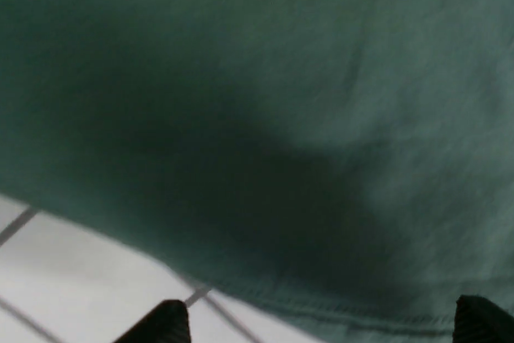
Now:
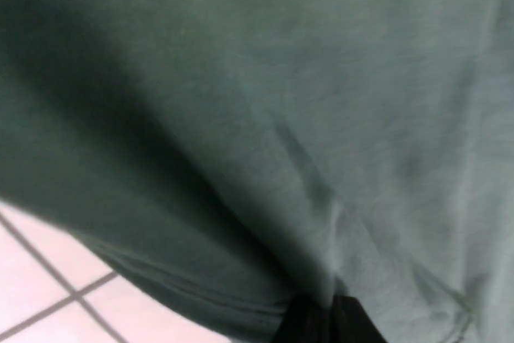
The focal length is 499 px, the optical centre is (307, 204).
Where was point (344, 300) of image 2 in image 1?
on the gripper
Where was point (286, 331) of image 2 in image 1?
on the gripper
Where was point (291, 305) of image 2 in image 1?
on the gripper
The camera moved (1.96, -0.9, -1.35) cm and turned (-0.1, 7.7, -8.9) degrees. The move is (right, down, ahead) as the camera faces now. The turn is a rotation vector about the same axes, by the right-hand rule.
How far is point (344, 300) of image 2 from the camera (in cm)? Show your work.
In image 1: it moves with the camera, so can't triangulate
Estimated depth ≈ 11.1 cm
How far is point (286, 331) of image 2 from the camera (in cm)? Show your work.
In image 1: it moves with the camera, so can't triangulate
Estimated depth ≈ 9.6 cm
